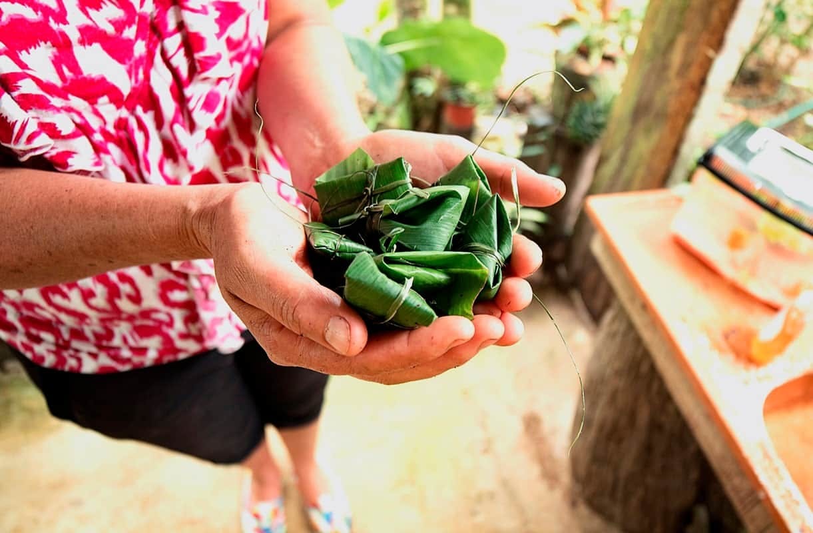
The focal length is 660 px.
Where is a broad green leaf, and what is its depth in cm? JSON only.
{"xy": [449, 50], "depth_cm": 143.2}
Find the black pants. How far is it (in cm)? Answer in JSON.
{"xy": [188, 400], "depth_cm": 84.1}
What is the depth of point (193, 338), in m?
0.79
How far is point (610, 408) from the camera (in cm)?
115.6
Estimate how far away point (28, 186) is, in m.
0.59
